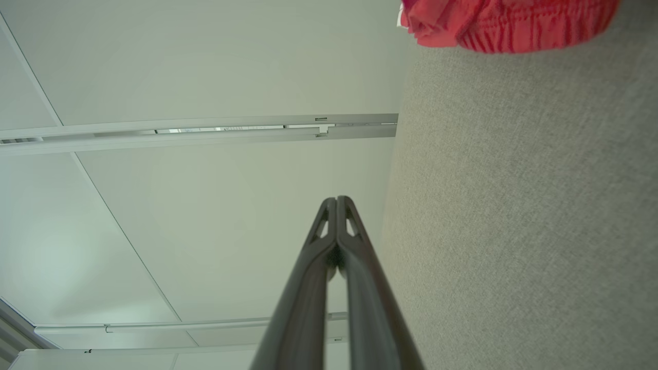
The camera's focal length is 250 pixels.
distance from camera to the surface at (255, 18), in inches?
23.0

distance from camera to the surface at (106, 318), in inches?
44.8

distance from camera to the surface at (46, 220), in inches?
31.9

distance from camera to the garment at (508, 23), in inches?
4.1

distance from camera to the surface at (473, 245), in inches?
8.3

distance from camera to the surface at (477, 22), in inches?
4.4

